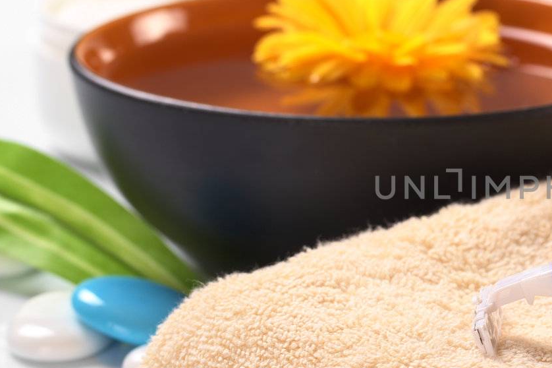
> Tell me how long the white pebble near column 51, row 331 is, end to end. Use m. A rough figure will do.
Approximately 0.03m.
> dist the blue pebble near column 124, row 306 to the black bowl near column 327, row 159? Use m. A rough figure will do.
Approximately 0.08m.
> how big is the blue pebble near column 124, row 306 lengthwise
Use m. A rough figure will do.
Approximately 0.03m.
